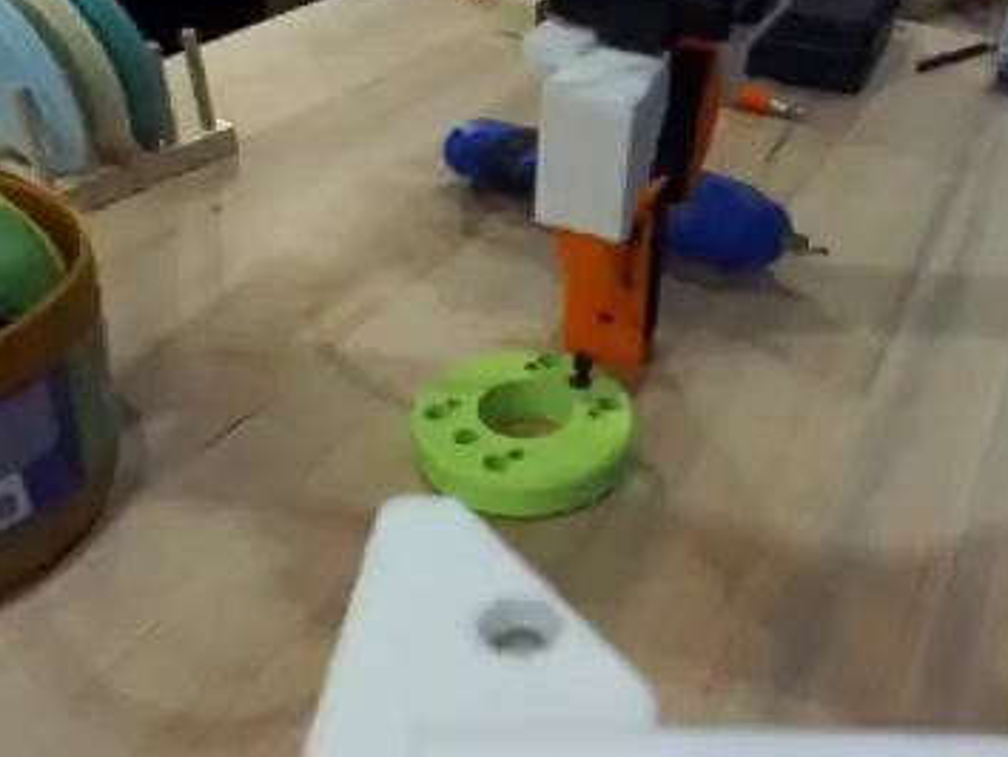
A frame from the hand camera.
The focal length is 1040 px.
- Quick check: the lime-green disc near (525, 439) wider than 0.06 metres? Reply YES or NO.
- YES
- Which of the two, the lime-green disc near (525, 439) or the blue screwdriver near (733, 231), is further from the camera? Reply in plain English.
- I'd go with the blue screwdriver.
